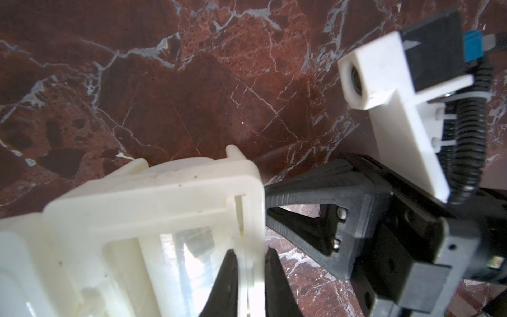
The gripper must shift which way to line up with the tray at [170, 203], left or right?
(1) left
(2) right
(1)
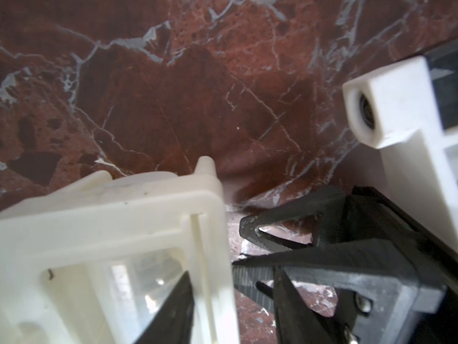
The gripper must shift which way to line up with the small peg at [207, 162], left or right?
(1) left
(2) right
(1)
